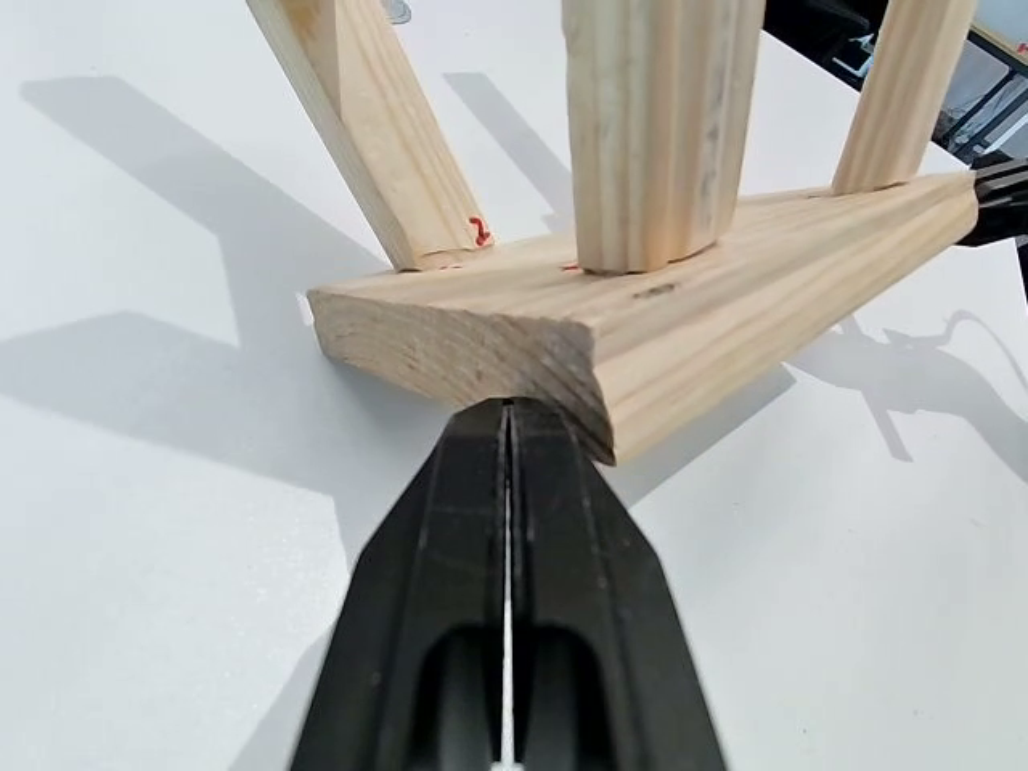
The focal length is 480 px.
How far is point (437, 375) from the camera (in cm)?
12.5
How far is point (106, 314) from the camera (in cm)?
16.9
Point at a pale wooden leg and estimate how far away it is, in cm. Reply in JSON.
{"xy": [922, 39], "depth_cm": 15.7}
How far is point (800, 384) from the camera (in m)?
0.272
